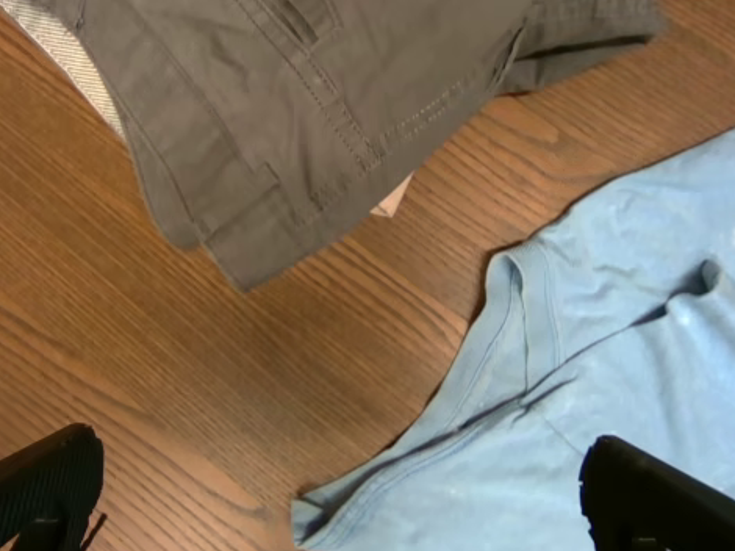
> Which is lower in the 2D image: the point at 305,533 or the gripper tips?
the point at 305,533
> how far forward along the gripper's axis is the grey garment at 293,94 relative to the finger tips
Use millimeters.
181
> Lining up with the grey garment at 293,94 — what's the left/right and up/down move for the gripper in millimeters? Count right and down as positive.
(-24, -43)
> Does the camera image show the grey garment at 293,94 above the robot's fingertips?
yes
